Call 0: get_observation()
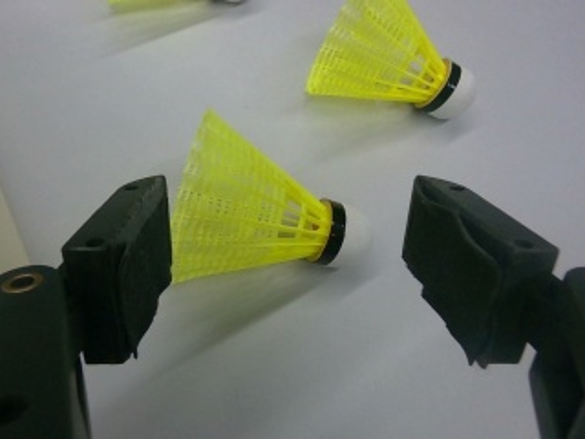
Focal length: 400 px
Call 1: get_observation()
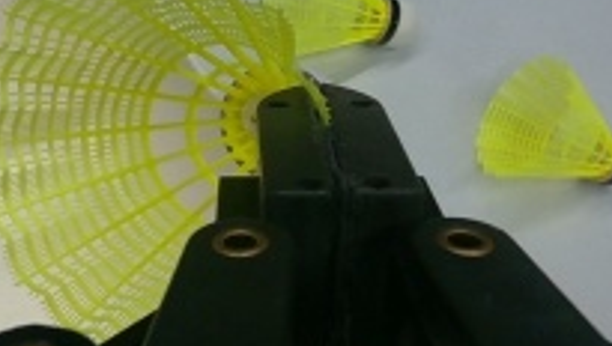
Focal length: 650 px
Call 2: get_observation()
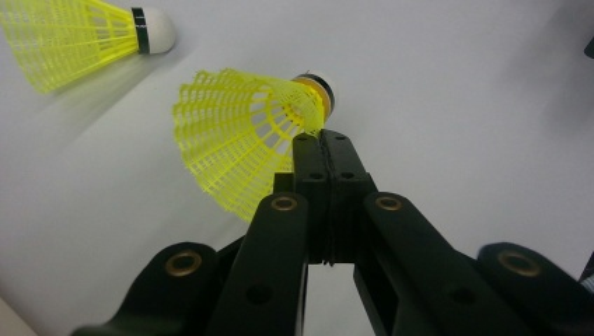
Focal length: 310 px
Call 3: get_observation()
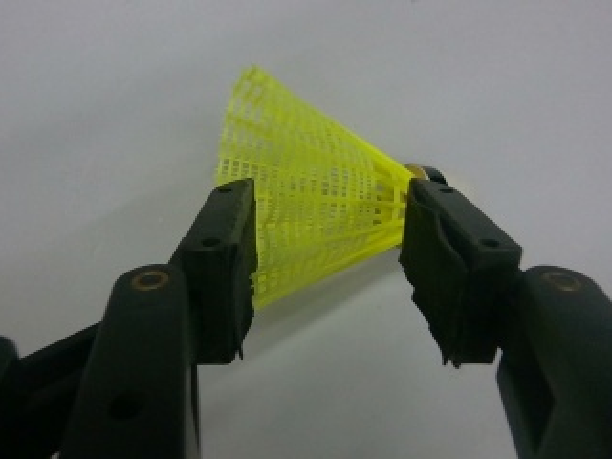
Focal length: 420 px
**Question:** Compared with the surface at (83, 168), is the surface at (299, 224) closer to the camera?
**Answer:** yes

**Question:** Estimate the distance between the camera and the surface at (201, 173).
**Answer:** That's 14.3 cm.

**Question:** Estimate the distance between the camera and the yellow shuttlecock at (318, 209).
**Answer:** Maybe 11.9 cm.

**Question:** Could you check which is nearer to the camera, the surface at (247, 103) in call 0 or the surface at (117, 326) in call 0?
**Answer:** The surface at (117, 326) in call 0, it seems.

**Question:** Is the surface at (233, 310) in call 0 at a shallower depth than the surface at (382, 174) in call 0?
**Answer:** yes

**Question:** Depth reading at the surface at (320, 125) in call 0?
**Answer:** I'd estimate 20.8 cm.

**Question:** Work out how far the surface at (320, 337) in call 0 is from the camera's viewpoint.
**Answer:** Approximately 16.2 cm.

